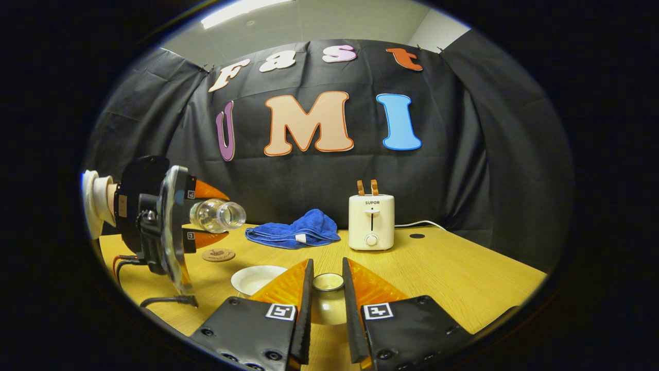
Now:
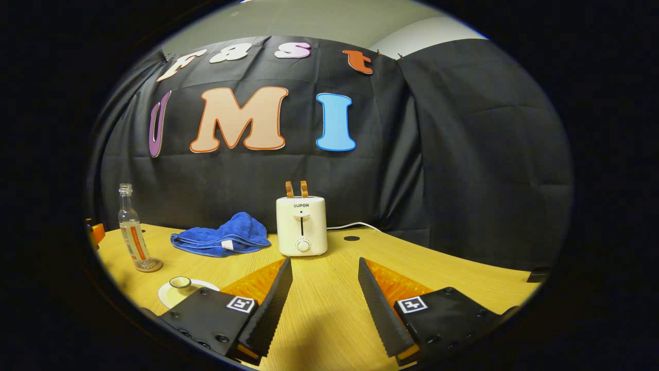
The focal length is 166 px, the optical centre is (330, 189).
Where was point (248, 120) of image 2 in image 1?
[317, 125]
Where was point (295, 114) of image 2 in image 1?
[359, 116]
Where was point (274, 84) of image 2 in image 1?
[332, 88]
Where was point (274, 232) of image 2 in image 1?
[344, 227]
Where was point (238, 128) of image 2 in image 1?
[308, 132]
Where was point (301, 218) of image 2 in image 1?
[372, 215]
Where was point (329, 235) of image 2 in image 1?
[396, 231]
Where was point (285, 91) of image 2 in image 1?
[345, 95]
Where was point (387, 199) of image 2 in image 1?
[454, 198]
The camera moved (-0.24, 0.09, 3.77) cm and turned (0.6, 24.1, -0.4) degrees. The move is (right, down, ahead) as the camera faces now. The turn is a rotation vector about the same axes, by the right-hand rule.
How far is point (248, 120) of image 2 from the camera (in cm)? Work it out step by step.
Same point in image 1: (317, 125)
Lens distortion: too large to triangulate
Depth ≈ 55.2 cm
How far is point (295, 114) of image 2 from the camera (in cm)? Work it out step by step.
Same point in image 1: (359, 116)
Lens distortion: too large to triangulate
Depth ≈ 61.2 cm
